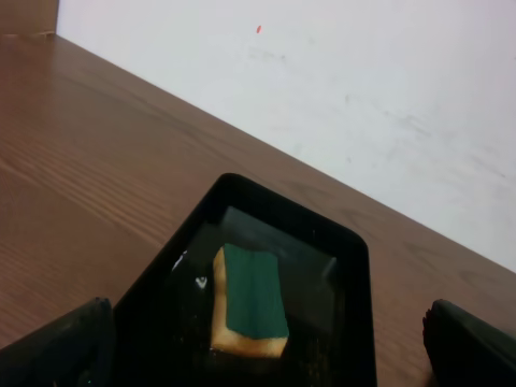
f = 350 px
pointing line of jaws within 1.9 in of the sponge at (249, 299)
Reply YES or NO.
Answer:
NO.
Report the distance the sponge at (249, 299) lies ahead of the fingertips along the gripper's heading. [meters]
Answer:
About 0.135 m along the axis.
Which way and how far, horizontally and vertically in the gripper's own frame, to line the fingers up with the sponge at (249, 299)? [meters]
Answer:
You'd move 0.015 m to the left and 0.119 m down.
